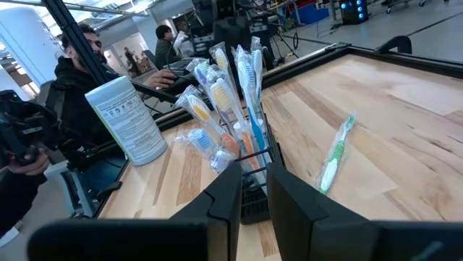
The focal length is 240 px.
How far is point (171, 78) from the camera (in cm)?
115.2
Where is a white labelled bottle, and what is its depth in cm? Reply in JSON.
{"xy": [114, 101], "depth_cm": 53.9}
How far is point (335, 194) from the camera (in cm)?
30.0
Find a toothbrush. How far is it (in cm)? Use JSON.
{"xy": [200, 108], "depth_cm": 23.3}
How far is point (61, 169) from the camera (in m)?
1.02
